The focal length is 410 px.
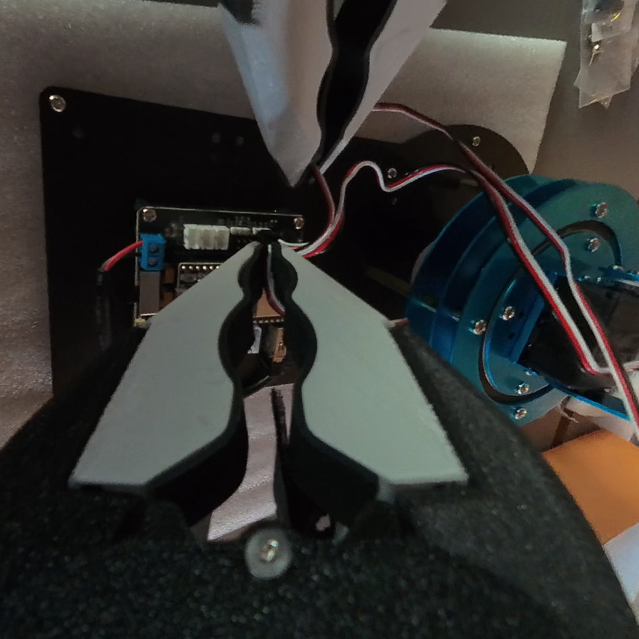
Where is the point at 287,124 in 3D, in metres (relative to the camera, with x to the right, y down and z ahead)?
(-0.010, -0.055, 0.111)

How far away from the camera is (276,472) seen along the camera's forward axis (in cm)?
14.9

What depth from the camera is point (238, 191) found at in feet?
0.56

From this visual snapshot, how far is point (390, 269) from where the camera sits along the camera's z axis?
233 millimetres

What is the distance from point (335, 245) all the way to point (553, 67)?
0.17m

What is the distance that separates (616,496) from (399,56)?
451 millimetres

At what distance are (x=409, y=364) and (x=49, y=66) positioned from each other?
15.1cm

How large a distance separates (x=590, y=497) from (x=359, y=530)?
0.44m

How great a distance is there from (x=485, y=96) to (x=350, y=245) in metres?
0.11

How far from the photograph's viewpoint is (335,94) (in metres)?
0.12

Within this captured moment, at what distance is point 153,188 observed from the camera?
152mm

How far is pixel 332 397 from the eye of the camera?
80 millimetres

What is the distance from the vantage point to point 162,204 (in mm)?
147

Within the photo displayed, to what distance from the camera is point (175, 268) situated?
0.15m

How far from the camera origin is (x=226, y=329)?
0.09m

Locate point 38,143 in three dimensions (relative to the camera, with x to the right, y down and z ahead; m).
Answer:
(-0.101, -0.063, 0.133)

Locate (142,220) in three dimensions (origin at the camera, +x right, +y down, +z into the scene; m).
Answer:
(-0.064, -0.036, 0.139)
